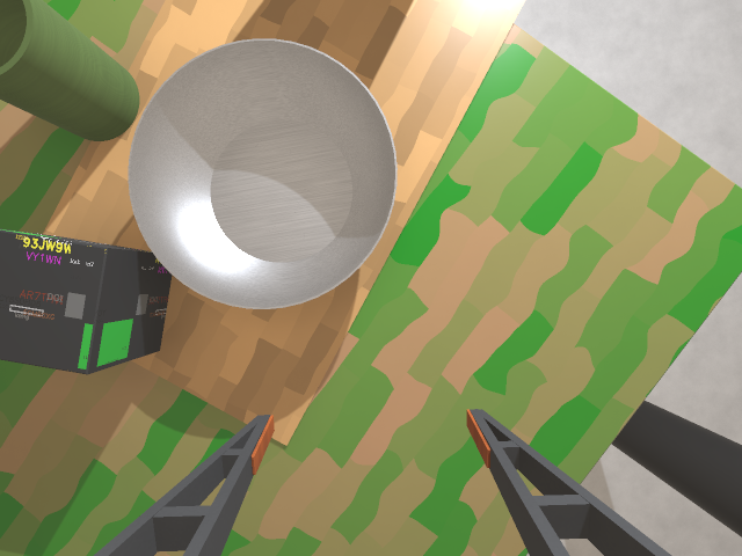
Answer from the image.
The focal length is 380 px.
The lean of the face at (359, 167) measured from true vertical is 49 degrees.
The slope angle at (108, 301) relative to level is 90 degrees.
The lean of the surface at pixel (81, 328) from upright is 90 degrees.
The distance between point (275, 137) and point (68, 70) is 11.6 centimeters.
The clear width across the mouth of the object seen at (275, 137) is 15.5 centimeters.
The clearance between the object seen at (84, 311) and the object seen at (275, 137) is 1.0 centimeters.
